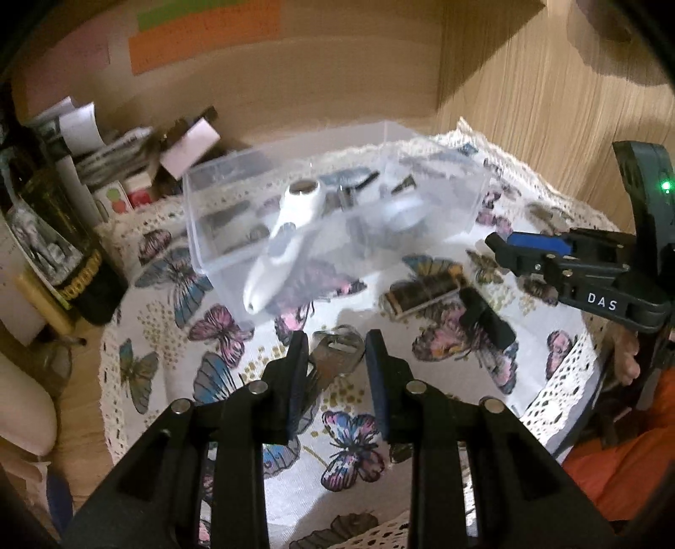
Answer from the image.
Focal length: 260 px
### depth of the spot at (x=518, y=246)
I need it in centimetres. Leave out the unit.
16.0

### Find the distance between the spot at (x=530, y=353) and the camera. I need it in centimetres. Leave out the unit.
15.8

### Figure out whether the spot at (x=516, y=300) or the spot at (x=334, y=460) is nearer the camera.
spot at (x=334, y=460)

